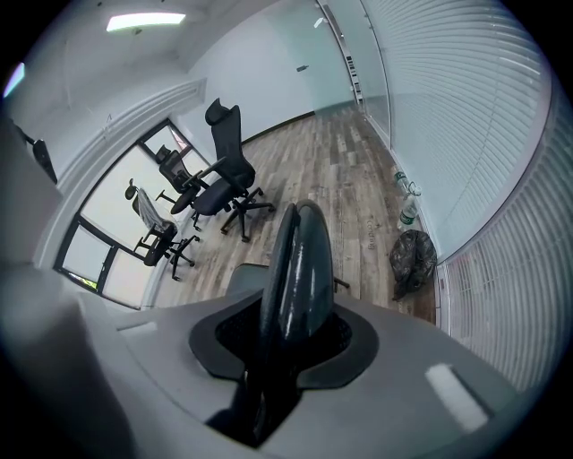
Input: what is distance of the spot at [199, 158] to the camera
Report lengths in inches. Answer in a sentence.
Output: The spot at [199, 158] sits 102.7 inches from the camera.
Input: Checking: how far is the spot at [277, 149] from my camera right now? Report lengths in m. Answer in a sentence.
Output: From where the picture was taken, the spot at [277, 149] is about 1.891 metres away.
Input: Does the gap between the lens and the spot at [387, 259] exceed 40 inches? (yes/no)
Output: no
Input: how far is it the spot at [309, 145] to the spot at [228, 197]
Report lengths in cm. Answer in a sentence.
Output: A straight line from the spot at [309, 145] to the spot at [228, 197] would be 128.5 centimetres long.
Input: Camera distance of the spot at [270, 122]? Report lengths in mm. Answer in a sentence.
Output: The spot at [270, 122] lies at roughly 2576 millimetres from the camera.
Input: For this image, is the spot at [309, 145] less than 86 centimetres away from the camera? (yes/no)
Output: no
